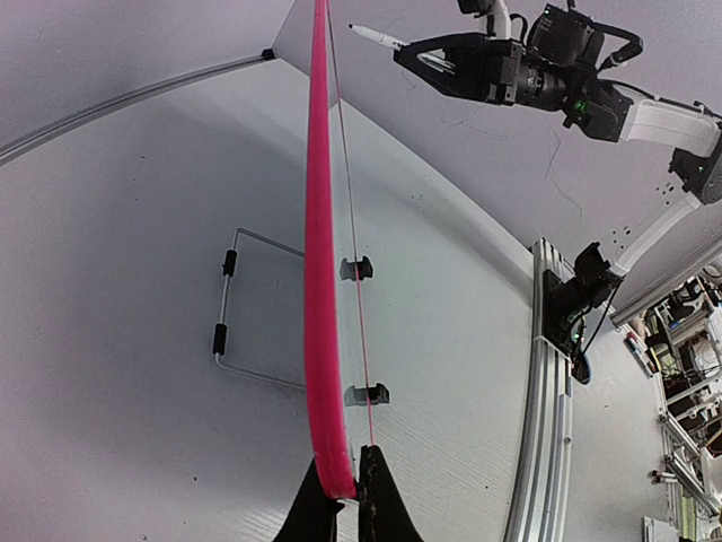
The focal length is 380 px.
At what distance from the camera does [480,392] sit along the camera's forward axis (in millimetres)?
453

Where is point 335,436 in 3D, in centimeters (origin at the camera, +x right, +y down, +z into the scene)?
(-0.3, 3.1, 6.5)

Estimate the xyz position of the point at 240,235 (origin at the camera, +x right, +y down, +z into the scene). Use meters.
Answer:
(-0.123, -0.032, 0.416)

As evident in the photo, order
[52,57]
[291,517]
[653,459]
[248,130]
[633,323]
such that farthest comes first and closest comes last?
[633,323] > [653,459] > [248,130] > [52,57] > [291,517]

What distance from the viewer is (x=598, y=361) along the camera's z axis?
65.6 cm

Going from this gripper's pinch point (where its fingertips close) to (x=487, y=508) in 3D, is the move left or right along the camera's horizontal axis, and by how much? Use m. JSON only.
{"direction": "right", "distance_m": 0.153}

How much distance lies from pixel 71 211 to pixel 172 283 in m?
0.137

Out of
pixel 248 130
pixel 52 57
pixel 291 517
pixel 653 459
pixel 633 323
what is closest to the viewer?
pixel 291 517

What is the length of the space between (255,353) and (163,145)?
0.968 ft

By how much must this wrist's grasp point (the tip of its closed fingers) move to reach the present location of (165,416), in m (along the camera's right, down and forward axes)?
(-0.150, 0.070, 0.173)

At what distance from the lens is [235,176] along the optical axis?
0.466 meters

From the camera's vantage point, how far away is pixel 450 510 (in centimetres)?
33.4

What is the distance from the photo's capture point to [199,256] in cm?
37.1

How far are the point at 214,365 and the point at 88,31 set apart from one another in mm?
426

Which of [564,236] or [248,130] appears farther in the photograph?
[564,236]

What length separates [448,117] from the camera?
717 mm

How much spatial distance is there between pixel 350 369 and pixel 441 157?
0.542 m

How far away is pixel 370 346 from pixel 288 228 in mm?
170

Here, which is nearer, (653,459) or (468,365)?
(468,365)

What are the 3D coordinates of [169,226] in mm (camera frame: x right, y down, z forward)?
(-192, -40, 374)

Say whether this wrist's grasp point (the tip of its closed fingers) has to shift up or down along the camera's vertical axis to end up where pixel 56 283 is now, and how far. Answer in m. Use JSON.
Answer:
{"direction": "up", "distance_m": 0.034}

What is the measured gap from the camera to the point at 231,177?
461 mm

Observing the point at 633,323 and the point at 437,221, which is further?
the point at 633,323

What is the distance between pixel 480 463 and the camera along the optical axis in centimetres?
38.7

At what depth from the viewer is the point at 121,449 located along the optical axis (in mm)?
232

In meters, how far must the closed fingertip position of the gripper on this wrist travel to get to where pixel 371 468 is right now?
0.015

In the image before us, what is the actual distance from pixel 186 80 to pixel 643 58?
825 mm
